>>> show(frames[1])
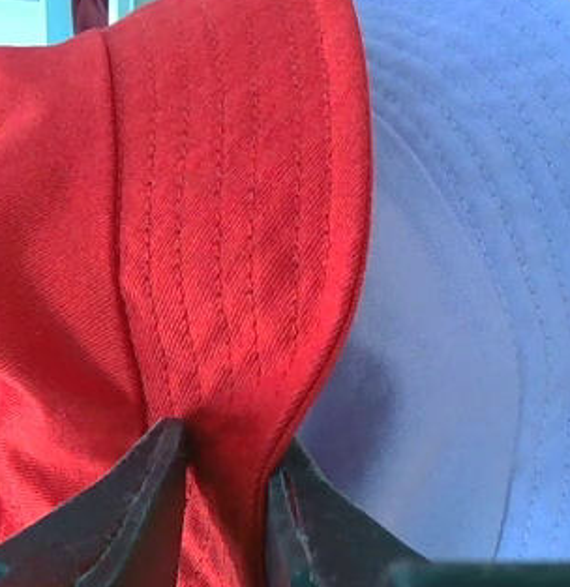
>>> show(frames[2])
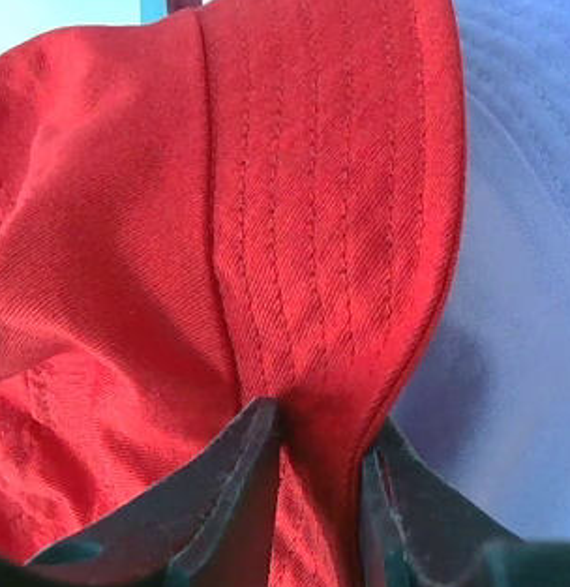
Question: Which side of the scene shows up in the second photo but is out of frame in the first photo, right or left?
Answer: left

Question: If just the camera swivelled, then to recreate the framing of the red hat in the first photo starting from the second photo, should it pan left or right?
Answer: right

